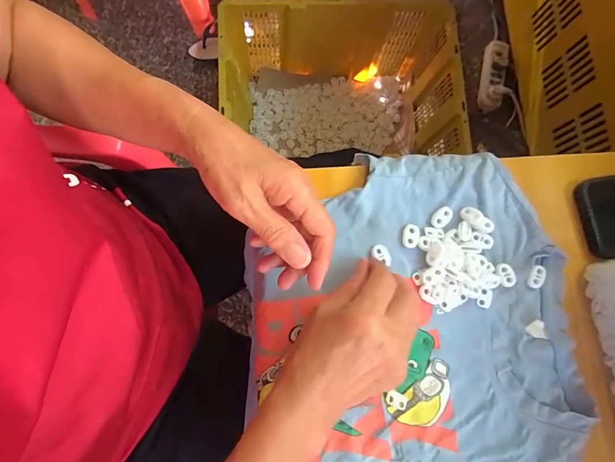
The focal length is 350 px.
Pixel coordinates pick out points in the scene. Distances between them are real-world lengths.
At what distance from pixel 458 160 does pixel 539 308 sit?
16.2 cm

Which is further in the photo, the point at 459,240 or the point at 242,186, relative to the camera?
the point at 459,240

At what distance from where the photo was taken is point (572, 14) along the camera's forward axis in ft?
2.428

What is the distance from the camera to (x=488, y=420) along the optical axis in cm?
31.7

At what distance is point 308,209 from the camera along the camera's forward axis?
25.1cm

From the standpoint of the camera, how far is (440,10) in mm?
697

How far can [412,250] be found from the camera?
13.28 inches

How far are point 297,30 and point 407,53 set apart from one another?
271 mm

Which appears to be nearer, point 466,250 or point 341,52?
point 466,250

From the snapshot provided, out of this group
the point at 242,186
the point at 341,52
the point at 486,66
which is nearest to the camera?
the point at 242,186

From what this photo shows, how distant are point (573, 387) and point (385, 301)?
0.216 m

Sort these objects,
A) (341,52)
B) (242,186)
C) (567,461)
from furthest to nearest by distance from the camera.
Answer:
(341,52) > (567,461) > (242,186)

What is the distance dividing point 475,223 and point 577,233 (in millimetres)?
114

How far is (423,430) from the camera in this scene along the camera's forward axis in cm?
31.3

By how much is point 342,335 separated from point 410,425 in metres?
0.134

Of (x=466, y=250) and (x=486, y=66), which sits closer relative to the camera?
(x=466, y=250)

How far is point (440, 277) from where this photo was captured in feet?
1.072

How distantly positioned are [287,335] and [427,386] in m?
0.135

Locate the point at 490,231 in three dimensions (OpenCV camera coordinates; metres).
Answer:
(0.176, 0.001, 0.336)

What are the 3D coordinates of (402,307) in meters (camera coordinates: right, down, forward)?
(0.074, 0.059, 0.271)

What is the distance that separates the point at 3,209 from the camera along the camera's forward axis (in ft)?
0.620

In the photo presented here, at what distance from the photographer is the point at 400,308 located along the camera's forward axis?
0.887 ft

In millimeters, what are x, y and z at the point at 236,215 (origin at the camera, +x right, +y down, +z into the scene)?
(-49, -11, 243)
